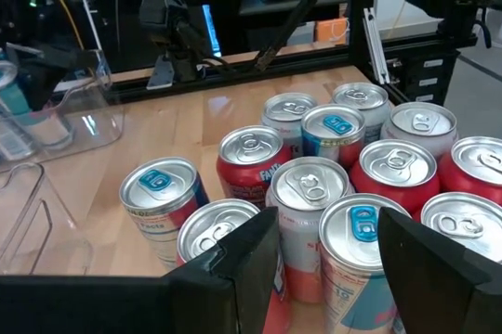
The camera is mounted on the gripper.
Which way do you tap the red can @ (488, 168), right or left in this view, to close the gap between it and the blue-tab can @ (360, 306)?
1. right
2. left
2.
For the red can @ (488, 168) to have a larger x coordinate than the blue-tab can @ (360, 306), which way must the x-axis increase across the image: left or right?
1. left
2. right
2.
